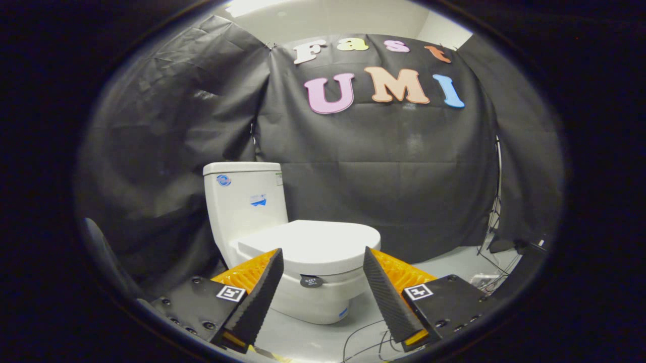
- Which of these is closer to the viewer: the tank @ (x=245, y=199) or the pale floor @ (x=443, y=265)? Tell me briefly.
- The nearer one is the tank.
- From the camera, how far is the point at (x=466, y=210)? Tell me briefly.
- Roughly 707 mm.
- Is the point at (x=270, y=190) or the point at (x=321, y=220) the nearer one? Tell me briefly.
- Looks like the point at (x=270, y=190).
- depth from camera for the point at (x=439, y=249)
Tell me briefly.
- About 792 mm from the camera.
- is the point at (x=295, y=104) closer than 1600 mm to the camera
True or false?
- true
